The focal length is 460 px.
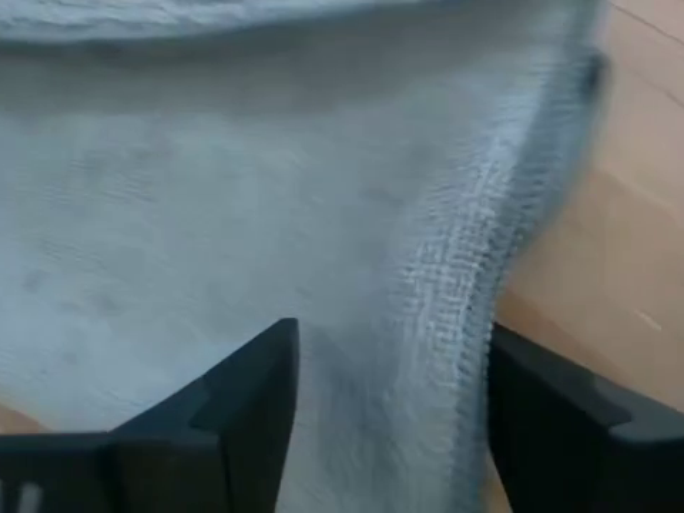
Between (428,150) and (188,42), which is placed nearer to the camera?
(428,150)

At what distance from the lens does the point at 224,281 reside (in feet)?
0.44

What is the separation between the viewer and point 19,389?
0.473 feet

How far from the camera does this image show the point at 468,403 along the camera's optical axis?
0.322 ft

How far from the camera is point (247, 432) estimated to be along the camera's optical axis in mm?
66

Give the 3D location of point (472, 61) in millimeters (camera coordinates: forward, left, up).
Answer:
(116, -33, 49)

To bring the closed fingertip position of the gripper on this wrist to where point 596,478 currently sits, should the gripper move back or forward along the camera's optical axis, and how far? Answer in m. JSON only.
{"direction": "back", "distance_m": 0.049}

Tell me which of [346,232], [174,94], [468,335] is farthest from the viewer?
[174,94]

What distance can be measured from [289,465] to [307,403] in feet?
0.05

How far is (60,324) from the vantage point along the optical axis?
0.479 feet

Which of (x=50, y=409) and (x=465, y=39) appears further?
(x=50, y=409)

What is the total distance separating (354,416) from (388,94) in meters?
0.09

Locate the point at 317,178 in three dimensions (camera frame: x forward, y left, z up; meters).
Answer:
(0.131, 0.007, 0.022)

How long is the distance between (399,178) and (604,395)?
2.77 inches

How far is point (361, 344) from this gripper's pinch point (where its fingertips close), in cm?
0.9

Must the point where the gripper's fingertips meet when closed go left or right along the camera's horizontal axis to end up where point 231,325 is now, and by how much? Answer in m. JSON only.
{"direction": "left", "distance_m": 0.042}

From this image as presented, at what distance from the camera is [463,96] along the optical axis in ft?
0.38

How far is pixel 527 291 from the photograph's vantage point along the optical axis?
10.3 cm

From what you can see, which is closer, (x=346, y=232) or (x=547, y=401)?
(x=547, y=401)

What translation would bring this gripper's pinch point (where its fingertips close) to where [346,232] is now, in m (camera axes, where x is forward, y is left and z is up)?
(0.015, 0.009, 0.025)

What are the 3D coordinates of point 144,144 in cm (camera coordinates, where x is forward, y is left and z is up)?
(14.7, 6.3, 3.6)

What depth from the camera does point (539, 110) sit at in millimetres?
107

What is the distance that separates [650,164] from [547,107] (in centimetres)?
2.5

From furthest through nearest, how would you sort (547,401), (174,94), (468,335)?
(174,94), (468,335), (547,401)

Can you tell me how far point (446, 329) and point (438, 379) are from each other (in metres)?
0.01

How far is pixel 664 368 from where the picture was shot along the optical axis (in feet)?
0.30

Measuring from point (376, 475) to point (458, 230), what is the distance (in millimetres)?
60
